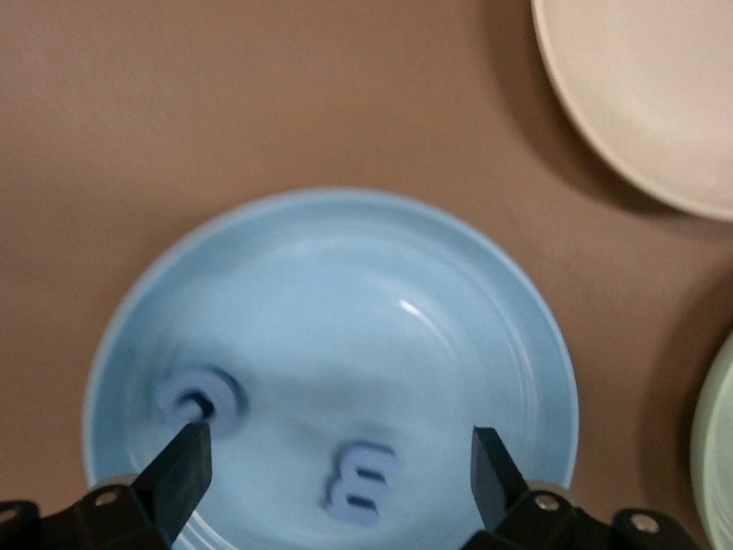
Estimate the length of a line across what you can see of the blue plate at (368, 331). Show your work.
True span ≈ 18.8 cm
Edge pixels: (94, 370), (572, 370)
Apparent span = 572 - 94 = 478 px
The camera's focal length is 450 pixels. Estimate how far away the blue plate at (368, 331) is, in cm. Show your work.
Distance from the camera = focal length * true span / apparent span = 450 * 18.8 / 478 = 17.7 cm
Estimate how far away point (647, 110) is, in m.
0.197
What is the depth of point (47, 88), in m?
0.180
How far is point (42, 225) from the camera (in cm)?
18.4
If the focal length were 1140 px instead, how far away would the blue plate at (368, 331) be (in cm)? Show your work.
Distance from the camera = focal length * true span / apparent span = 1140 * 18.8 / 478 = 44.8 cm
